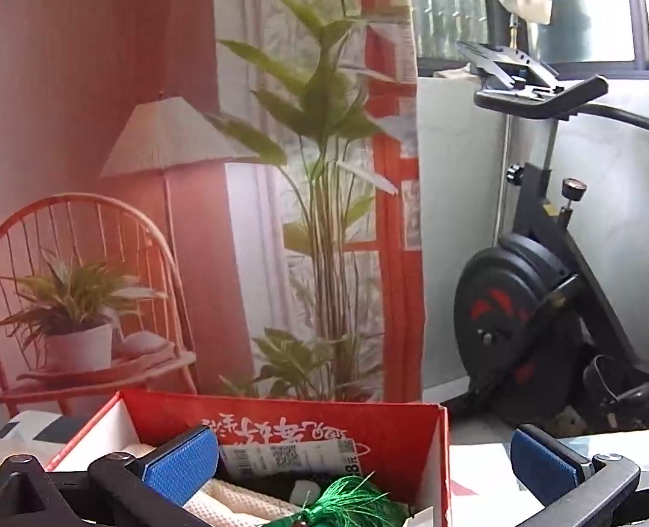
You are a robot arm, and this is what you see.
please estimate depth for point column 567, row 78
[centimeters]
118.6 cm

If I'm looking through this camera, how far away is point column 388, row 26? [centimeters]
82.0 cm

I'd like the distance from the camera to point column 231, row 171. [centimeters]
80.2 cm

